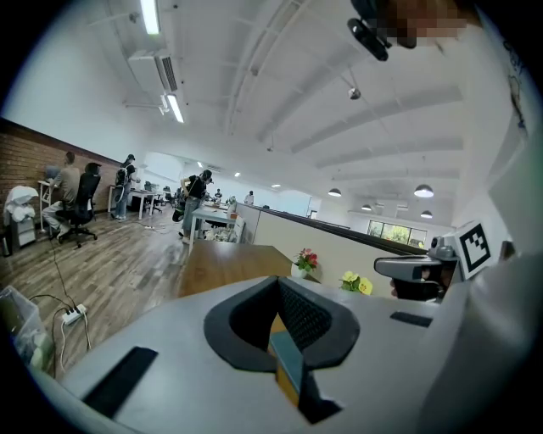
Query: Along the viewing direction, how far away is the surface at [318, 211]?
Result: 17.0 ft
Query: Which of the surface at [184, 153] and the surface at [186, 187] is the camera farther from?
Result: the surface at [184, 153]
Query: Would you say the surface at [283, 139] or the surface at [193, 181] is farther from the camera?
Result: the surface at [283, 139]
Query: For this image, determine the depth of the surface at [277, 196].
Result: 18.1 ft
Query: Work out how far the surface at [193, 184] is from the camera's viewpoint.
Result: 7.0 ft
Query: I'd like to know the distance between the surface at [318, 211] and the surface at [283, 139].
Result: 10.3 ft
